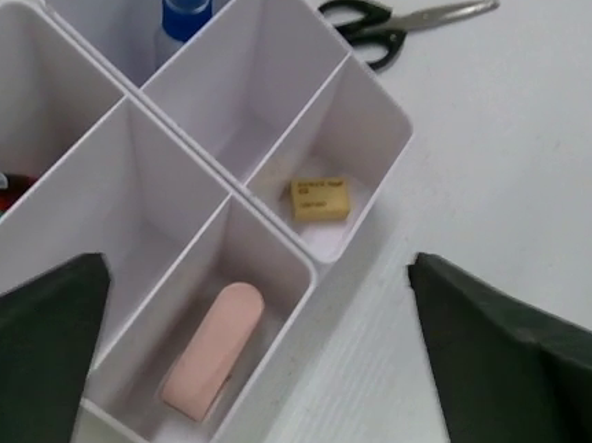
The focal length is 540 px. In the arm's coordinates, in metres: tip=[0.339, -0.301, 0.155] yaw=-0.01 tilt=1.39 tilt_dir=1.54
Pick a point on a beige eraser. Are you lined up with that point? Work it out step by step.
Beige eraser: pixel (198, 376)
Going straight down, the gripper lands at: (240, 350)
Offset right in the image ≈ -0.018 m
Offset up in the image ≈ -0.010 m
Image right, in the arm's axes = (cos(yaw), sin(yaw)) = (cos(-0.01), sin(-0.01)) = (1.000, -0.010)
Image up, in the arm's axes = (-sin(yaw), cos(yaw)) = (0.010, 1.000)
Move = offset right × image right + offset up × image up = -0.018 × (1.000, -0.010) + (-0.010) × (0.010, 1.000) = (-0.018, -0.010) m
Target = tip + move = (0.339, -0.301) + (-0.018, -0.010) = (0.321, -0.311) m
Length of the move = √((-0.018)² + (-0.010)²) = 0.021 m
Lined up (within 0.02 m)? 0.021 ≥ 0.02, so no
